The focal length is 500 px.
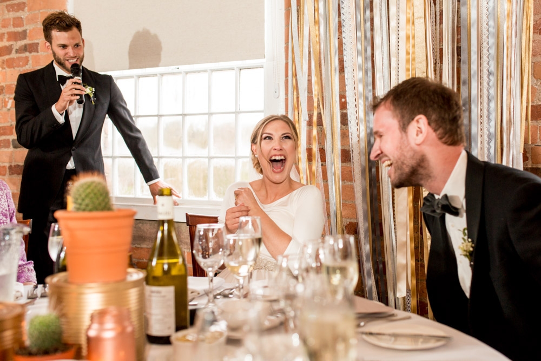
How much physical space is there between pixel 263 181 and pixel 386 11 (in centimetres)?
97

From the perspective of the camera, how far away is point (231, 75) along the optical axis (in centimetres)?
309

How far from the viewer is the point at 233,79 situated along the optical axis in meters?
3.09

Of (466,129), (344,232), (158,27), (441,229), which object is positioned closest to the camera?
(441,229)

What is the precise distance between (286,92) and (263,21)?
0.44 m

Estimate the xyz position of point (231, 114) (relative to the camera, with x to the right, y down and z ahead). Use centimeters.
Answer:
(-24, -41, 312)

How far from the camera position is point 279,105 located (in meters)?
2.82

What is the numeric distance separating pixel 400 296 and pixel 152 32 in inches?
86.6

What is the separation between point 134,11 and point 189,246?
5.11ft

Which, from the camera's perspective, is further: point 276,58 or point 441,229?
point 276,58

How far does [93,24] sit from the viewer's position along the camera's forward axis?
3346 millimetres

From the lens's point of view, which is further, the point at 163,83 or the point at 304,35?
the point at 163,83

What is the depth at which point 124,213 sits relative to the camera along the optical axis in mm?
801

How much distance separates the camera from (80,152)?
2898mm

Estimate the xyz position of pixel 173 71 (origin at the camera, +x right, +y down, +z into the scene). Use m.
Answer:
(-0.63, -0.70, 3.22)

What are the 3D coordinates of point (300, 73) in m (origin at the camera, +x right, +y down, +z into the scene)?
(0.15, -0.55, 2.55)

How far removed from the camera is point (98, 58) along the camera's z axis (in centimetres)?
336

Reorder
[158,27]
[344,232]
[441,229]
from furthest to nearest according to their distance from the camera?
[158,27]
[344,232]
[441,229]

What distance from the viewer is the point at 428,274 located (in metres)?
1.58

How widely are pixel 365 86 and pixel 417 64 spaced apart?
0.26m

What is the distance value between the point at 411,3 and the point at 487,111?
1.90 feet

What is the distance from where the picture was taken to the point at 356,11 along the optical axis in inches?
92.4

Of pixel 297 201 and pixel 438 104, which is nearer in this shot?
pixel 438 104
